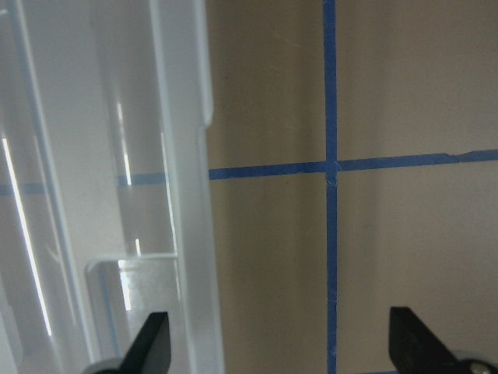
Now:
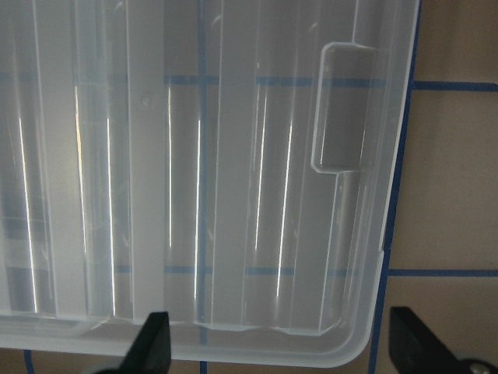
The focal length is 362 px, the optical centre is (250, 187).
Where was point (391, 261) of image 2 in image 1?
[338, 366]
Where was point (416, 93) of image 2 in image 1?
[344, 175]
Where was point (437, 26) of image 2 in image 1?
[361, 91]
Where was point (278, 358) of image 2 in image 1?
out of view
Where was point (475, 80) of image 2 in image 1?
[420, 152]
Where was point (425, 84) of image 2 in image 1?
[353, 163]
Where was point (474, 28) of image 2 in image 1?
[411, 87]
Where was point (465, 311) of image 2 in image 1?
out of view
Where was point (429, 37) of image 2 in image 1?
[352, 105]
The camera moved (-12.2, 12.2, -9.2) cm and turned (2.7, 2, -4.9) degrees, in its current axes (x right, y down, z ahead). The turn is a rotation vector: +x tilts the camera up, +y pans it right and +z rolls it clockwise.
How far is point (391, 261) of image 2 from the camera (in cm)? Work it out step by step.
Same point in image 1: (338, 366)
Lens distortion: small
Corrected for the turn = (338, 366) rotated by (-2.7, -2, 4.9) degrees = (310, 393)
Shift in y = 393 - 261 = 132 px
Pixels from centre = 393 - 187 = 206 px
Depth = (focal length * move down - pixels from centre * move ahead) / shift = (362 * 12.2 - 206 * (-9.2)) / 132 = (4416.4 - (-1895.2)) / 132 = 6311.6 / 132 = 47.8 cm
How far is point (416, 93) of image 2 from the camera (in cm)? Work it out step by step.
Same point in image 1: (344, 175)
Lens distortion: small
Corrected for the turn = (344, 175) rotated by (-2.7, -2, 4.9) degrees = (331, 200)
Shift in y = 200 - 93 = 107 px
Pixels from centre = 200 - 187 = 13 px
Depth = (focal length * move down - pixels from centre * move ahead) / shift = (362 * 12.2 - 13 * (-9.2)) / 107 = (4416.4 - (-119.6)) / 107 = 4536 / 107 = 42.4 cm
